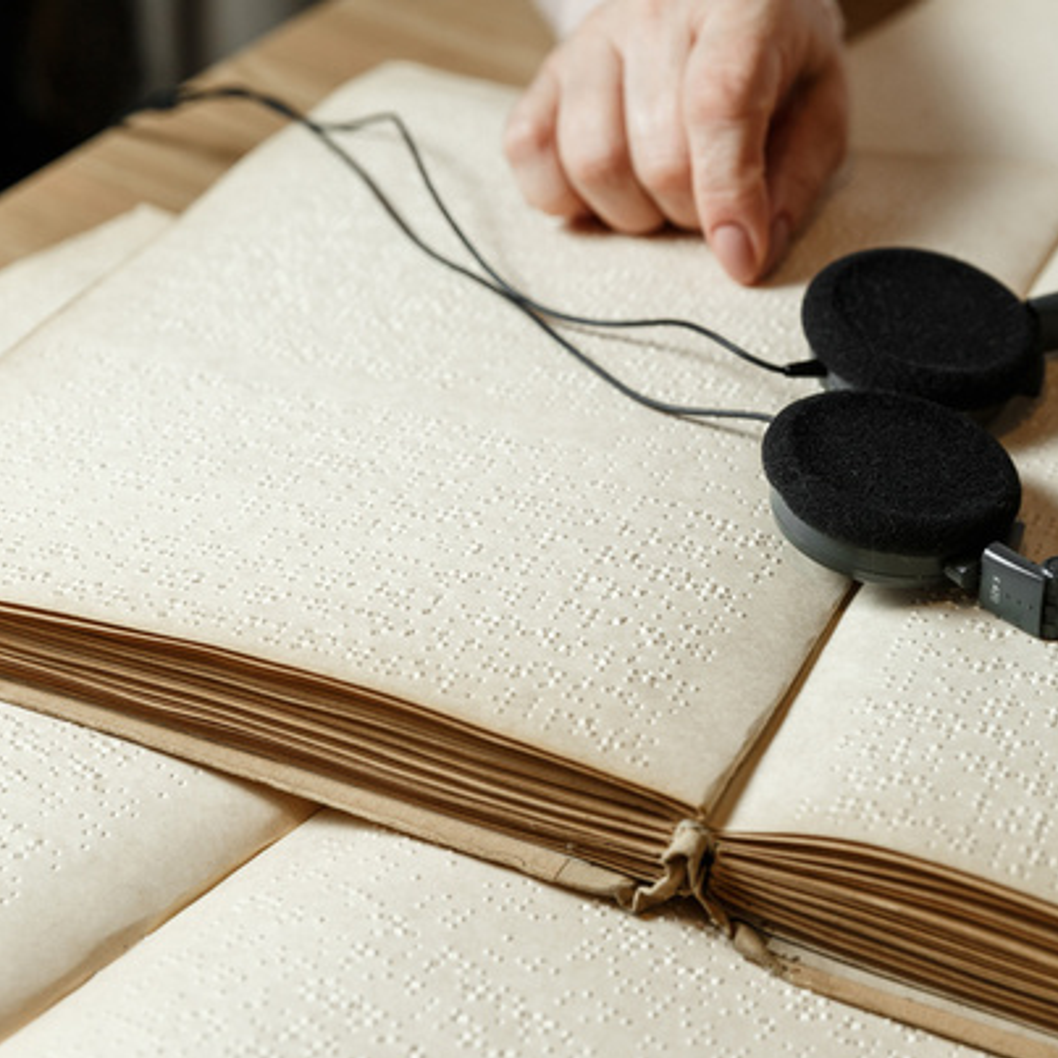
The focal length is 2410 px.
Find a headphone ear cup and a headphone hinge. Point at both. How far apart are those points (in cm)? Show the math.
Headphone ear cup: at (888, 484), depth: about 53.1 cm
Headphone hinge: at (1035, 594), depth: about 51.3 cm
Difference across the image: about 3.9 cm
Depth difference = 53.1 - 51.3 = 1.8 cm
Distance = sqrt(difference across the image^2 + depth difference^2) = sqrt(3.9^2 + 1.8^2) = 4.3 cm
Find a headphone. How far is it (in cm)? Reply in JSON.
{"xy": [956, 476], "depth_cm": 53.4}
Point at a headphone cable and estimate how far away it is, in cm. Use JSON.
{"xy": [479, 258], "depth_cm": 61.3}
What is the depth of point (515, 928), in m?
0.490
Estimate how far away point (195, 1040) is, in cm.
46.4
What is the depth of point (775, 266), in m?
0.626
